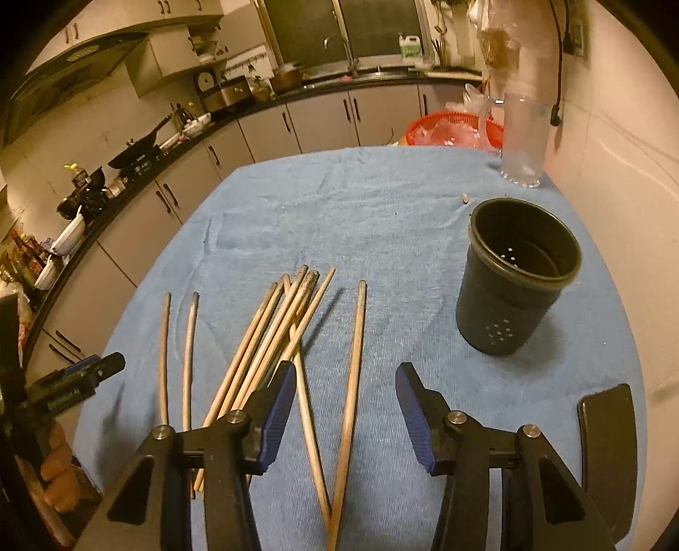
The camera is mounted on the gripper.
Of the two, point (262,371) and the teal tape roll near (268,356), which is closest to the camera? Not in view
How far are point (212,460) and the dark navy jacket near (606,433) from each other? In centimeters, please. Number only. Not found
Could you check if the blue towel near (382,204) is closer to the camera than 20 centimeters? Yes or no? No
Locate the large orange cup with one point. Can't see any large orange cup
